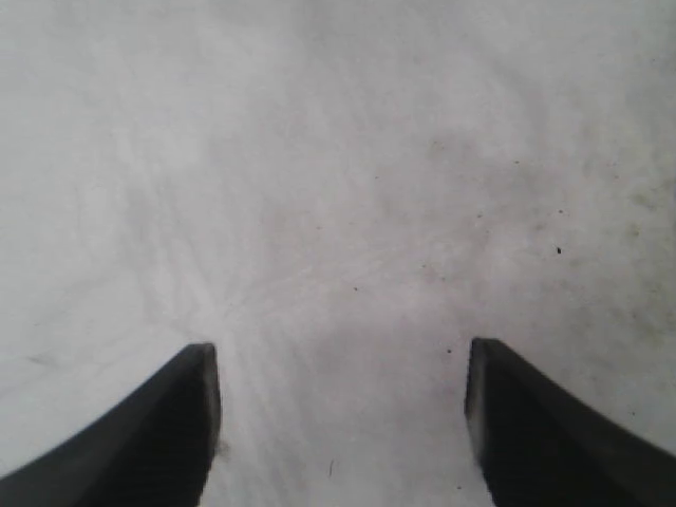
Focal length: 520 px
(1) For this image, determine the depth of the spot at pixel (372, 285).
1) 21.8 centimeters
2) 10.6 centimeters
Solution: 1
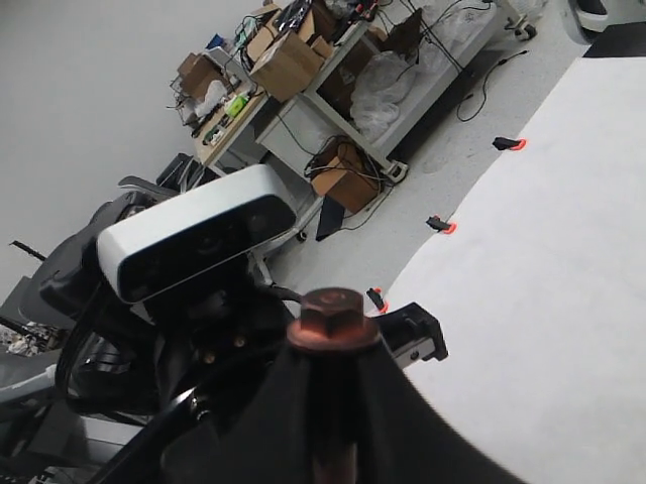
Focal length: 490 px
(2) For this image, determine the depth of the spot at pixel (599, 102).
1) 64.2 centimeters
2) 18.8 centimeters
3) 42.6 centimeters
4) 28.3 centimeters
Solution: 1
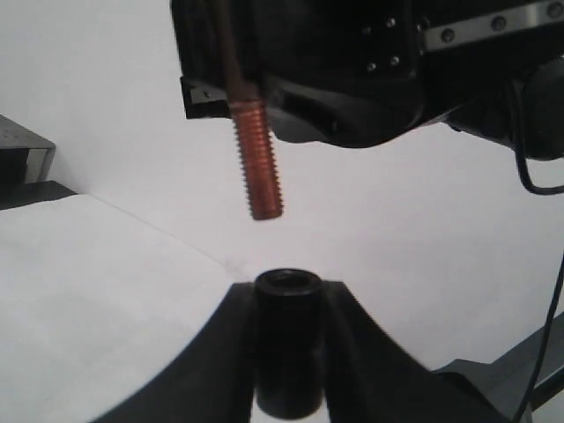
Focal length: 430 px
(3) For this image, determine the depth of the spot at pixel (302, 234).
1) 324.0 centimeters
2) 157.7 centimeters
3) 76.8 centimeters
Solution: 3
